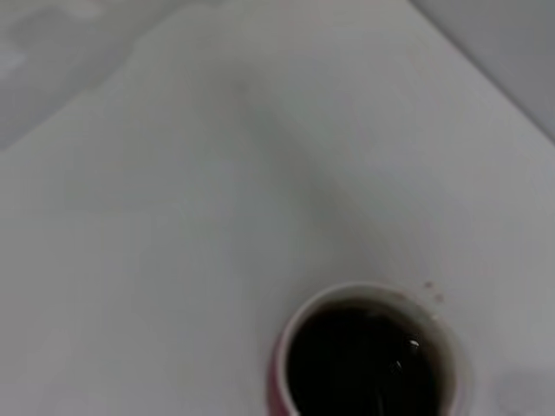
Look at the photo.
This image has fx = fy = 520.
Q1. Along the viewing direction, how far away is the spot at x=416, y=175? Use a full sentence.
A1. The camera is separated from the spot at x=416, y=175 by 37.2 cm.

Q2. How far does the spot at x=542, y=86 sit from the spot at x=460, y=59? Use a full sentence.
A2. The spot at x=460, y=59 and the spot at x=542, y=86 sit about 7.6 cm from each other.

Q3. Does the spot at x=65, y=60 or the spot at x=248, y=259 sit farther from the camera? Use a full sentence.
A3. Seen from the camera, of the spot at x=65, y=60 and the spot at x=248, y=259 the further one is the spot at x=65, y=60.

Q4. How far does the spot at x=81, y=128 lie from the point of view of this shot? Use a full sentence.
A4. In camera coordinates, the spot at x=81, y=128 has a depth of 38.6 cm.

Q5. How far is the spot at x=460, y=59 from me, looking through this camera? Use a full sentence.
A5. Relative to the camera, the spot at x=460, y=59 sits at a depth of 42.5 cm.

